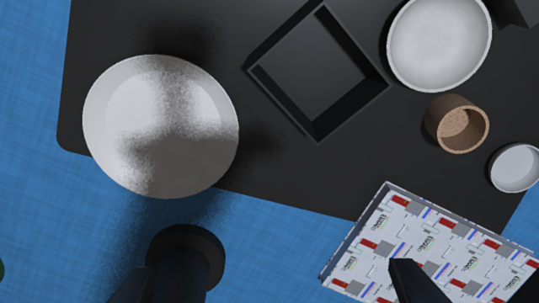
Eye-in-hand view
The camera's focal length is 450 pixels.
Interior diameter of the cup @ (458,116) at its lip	4 centimetres
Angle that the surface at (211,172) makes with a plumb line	57 deg
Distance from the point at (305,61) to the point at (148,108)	16 centimetres
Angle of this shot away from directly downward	24 deg
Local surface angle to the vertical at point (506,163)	90 deg
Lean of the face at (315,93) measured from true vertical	90 deg
